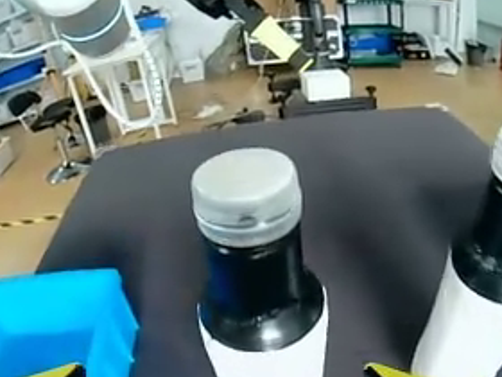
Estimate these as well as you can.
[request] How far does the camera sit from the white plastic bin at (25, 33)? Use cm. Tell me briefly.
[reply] Roughly 315.7 cm from the viewpoint.
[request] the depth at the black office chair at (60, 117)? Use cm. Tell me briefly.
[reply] Somewhere near 224.2 cm.
